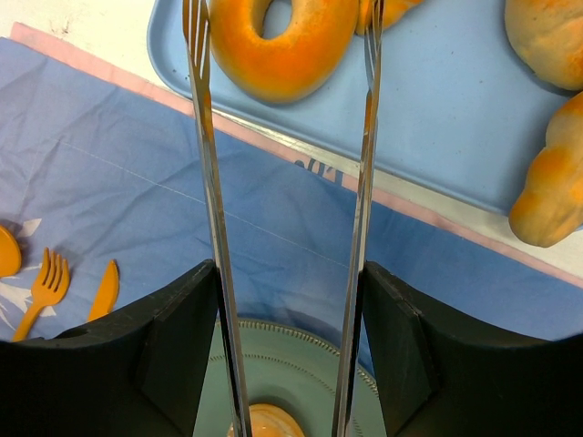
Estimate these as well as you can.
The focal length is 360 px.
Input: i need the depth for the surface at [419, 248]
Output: 9.3 inches
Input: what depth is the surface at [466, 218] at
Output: 9.2 inches
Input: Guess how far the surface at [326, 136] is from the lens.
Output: 9.1 inches
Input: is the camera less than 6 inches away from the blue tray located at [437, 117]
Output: nope
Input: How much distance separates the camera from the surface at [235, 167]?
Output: 9.3 inches
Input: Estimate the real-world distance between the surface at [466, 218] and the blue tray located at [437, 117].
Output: 2.7 inches
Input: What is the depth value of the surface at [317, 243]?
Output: 9.4 inches
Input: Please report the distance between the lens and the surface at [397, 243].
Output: 9.3 inches
